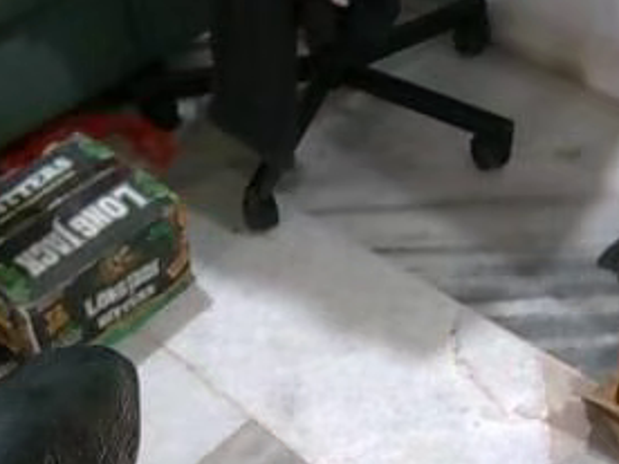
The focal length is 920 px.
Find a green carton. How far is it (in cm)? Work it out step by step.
Pixel: (63, 243)
Opposite edges: (21, 172), (122, 332)
Apparent span = sqrt((122 - 21)**2 + (332 - 172)**2) = 189 px
Physical span ~ 21.7 cm
Distance = focal length * physical span / apparent span = 920 * 21.7 / 189 = 105.6 cm
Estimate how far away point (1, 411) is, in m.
0.076
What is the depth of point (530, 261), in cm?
112.0
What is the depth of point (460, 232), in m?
1.163
